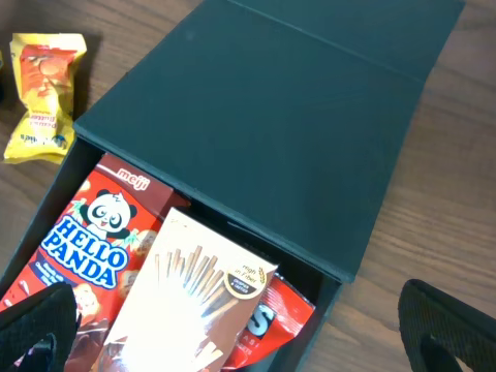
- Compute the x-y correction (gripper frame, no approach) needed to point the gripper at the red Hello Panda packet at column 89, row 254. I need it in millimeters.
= 94 to the left, 61 down
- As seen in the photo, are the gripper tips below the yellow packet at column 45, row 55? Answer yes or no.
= Yes.
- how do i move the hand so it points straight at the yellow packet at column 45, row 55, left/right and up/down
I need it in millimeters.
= 164 to the left, 53 up
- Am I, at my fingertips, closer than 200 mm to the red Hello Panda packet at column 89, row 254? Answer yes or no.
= Yes.
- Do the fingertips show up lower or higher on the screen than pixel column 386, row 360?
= Higher.
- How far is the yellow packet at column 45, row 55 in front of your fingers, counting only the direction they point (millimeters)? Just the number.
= 237
